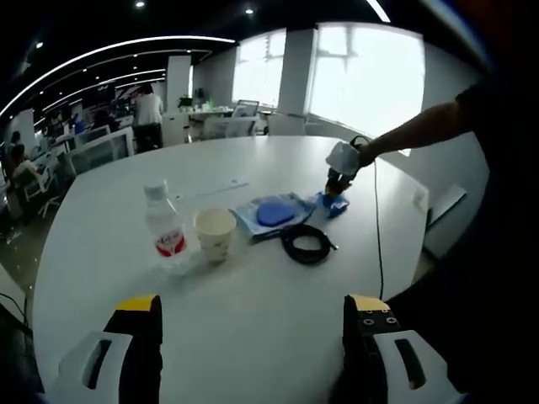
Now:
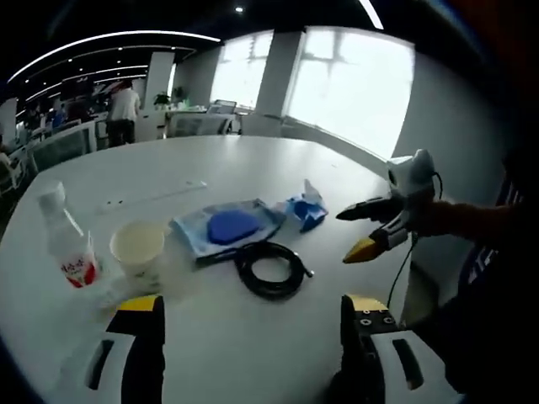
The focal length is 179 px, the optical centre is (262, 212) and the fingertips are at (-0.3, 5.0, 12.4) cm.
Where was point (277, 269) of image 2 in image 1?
[311, 243]
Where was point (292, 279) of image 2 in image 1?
[322, 251]
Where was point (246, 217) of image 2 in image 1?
[285, 206]
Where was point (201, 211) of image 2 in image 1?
[250, 203]
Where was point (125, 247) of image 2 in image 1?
[207, 223]
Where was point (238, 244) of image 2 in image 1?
[281, 226]
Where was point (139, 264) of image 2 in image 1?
[219, 236]
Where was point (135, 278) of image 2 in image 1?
[213, 247]
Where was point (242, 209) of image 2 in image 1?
[281, 201]
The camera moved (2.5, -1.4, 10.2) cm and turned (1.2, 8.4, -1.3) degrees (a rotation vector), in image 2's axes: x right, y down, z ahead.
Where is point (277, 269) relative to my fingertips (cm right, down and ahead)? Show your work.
Same point in image 1: (311, 243)
Lens distortion: small
With the camera's turn undone = (311, 243) rotated by (-1.2, -8.4, 1.3) degrees = (283, 247)
Shift in y = 247 - 269 = -22 px
Pixels from centre = 247 - 212 = 35 px
Depth = (focal length · move down - pixels from centre · move ahead) / shift = (179 · (-1.4) - 35 · 10.2) / (-22) = (-250.6 - 357) / (-22) = -607.6 / (-22) = 27.6 cm
Right of the camera ≈ 2.4 cm
Down from the camera ≈ 9.1 cm
Offset = (right, down, depth) - fingertips = (2.4, 9.1, 27.6) - (-0.3, 5.0, 12.4) = (2.7, 4.1, 15.2) cm
Between the fingers? no
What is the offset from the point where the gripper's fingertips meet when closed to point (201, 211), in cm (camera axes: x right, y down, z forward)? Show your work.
Same point in image 1: (250, 203)
Lens distortion: too large to triangulate
Depth ≈ 34.1 cm
Right of the camera ≈ -12.0 cm
Down from the camera ≈ -0.2 cm
Offset = (right, down, depth) - fingertips = (-12.0, -0.2, 34.1) - (-0.3, 5.0, 12.4) = (-11.7, -5.2, 21.7) cm
Between the fingers? no
